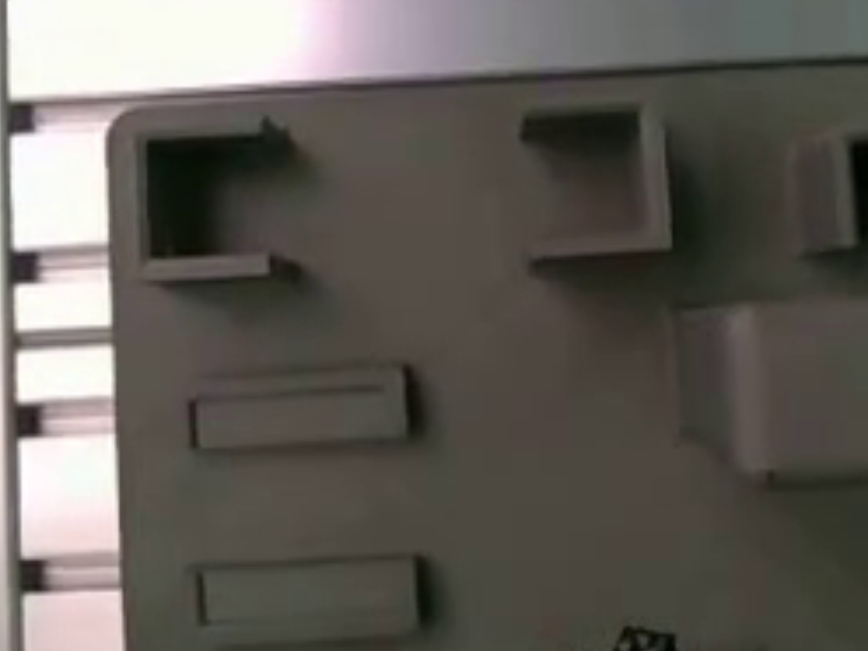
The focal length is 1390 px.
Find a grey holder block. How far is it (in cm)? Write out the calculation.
Location: (796, 393)
Endpoints: (790, 303), (801, 481)
Size in pixels = sqrt((801 - 790)^2 + (481 - 303)^2) = 178 px
Actual size ≈ 2.8 cm
Distance = focal length * actual size / size in pixels = 1390 * 2.8 / 178 = 21.9 cm
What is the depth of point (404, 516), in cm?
35.1
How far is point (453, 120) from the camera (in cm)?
36.3
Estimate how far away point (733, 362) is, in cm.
22.5
